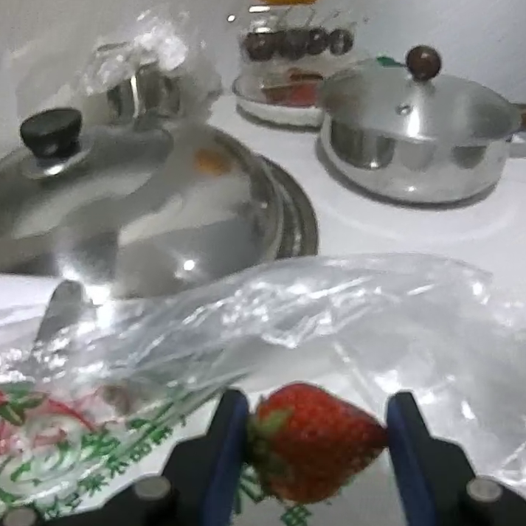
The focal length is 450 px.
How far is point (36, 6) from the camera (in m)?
0.354
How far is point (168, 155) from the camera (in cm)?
26.0
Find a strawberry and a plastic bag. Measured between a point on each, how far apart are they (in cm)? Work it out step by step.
Strawberry: at (314, 451), depth ≈ 10.4 cm
Plastic bag: at (170, 347), depth ≈ 17.3 cm
Difference in the image plane ≈ 5.9 cm
Depth difference = 17.3 − 10.4 = 6.9 cm
Total distance = √(difference in the image plane² + depth difference²) = √(5.9² + 6.9²) = 9.1 cm
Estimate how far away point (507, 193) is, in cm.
35.6
